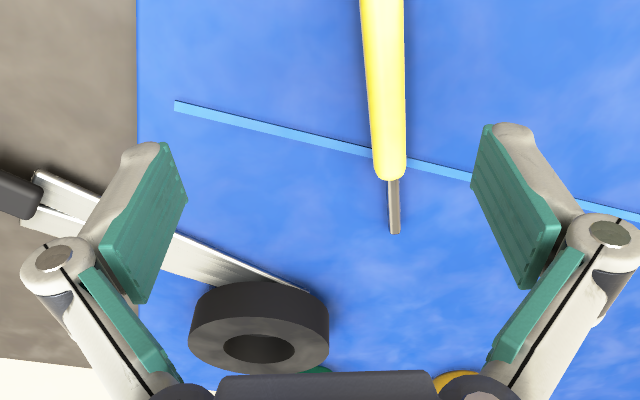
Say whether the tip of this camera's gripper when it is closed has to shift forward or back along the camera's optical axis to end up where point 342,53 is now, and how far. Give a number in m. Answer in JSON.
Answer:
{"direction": "forward", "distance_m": 0.062}

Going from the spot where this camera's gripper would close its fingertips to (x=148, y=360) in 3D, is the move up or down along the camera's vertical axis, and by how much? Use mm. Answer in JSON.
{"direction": "down", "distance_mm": 42}

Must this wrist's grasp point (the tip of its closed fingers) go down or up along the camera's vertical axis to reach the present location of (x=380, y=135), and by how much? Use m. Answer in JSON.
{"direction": "up", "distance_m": 0.020}

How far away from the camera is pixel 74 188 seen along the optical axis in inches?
9.80

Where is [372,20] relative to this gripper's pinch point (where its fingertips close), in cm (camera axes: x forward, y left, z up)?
(3.5, -2.0, 6.2)

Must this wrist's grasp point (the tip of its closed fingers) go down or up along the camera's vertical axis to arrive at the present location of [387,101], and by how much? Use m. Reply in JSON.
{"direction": "up", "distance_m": 0.034}

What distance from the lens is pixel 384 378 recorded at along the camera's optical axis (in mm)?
61

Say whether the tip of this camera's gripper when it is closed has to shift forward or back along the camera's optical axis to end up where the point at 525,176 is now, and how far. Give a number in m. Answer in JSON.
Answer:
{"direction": "back", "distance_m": 0.030}

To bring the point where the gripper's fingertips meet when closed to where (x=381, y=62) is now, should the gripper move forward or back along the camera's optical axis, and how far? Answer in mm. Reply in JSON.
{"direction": "forward", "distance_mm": 47}

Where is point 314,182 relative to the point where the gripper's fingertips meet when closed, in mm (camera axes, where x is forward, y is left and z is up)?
(116, 5, -2)

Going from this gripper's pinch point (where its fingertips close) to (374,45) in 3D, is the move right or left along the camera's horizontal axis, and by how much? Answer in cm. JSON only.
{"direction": "right", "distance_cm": 2.2}

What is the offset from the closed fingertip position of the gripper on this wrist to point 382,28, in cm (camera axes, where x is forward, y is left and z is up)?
(3.6, -2.4, 5.9)

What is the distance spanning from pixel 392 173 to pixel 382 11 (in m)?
0.09

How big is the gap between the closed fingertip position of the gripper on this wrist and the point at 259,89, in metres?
0.09

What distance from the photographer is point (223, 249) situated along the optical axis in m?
0.29

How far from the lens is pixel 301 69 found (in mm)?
203

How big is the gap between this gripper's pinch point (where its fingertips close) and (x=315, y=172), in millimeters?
111

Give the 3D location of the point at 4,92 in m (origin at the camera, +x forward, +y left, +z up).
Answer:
(0.218, 0.165, 0.056)
